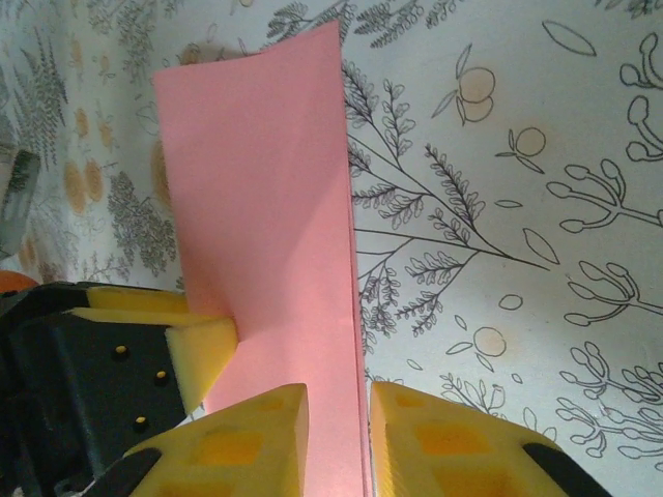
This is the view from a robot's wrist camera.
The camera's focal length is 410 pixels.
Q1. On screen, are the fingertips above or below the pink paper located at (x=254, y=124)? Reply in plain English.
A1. In the photo, the fingertips are below the pink paper located at (x=254, y=124).

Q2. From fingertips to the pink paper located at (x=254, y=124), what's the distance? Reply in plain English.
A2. Around 0.108 m, I'd say.

